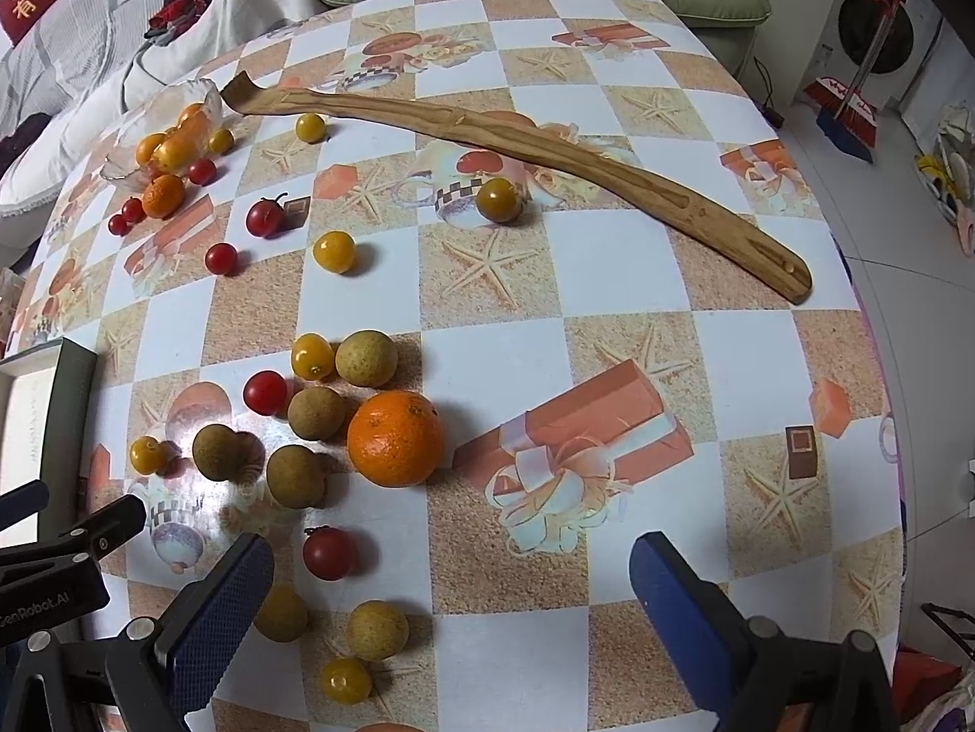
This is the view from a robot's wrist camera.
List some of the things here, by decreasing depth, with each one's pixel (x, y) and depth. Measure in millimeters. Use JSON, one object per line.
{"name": "red cherry tomato", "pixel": [132, 210], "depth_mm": 255}
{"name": "yellow cherry tomato", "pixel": [221, 141], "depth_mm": 249}
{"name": "red cherry tomato", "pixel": [203, 171], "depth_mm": 243}
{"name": "orange fruit", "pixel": [164, 195], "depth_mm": 235}
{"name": "yellow cherry tomato", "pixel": [310, 128], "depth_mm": 230}
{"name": "red cherry tomato", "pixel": [220, 259], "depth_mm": 213}
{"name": "red cherry tomato", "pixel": [266, 217], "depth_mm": 212}
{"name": "yellow cherry tomato", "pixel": [335, 251], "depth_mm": 196}
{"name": "yellow cherry tomato", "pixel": [147, 456], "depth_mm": 190}
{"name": "yellow cherry tomato", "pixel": [497, 199], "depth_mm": 187}
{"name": "red cherry tomato", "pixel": [266, 392], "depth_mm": 185}
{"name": "yellow cherry tomato", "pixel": [312, 358], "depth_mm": 183}
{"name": "wooden stick", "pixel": [691, 213], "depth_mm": 177}
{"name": "red cherry tomato", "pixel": [330, 554], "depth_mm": 161}
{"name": "orange fruit", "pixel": [396, 438], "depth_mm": 153}
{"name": "yellow cherry tomato", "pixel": [346, 681], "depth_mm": 149}

